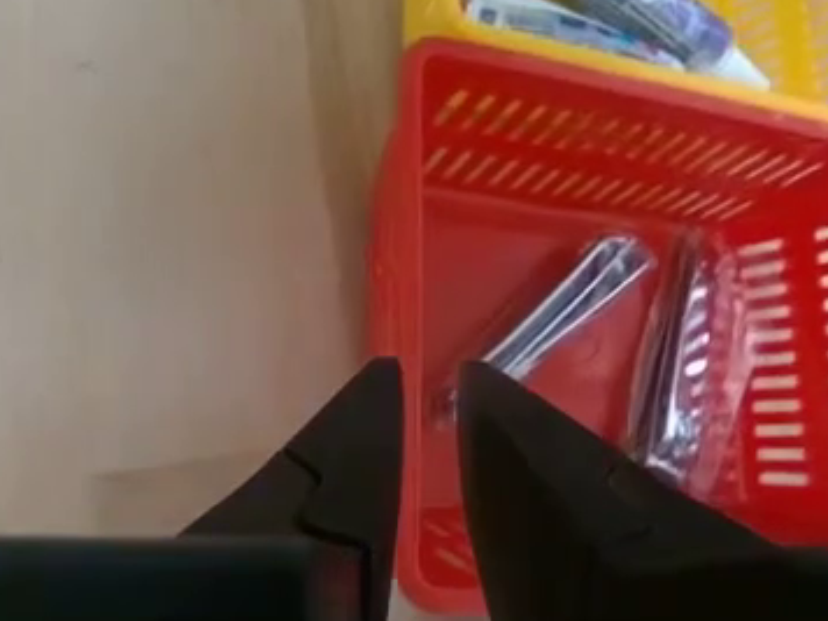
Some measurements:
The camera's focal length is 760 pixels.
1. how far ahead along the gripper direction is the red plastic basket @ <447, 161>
10.0 cm.
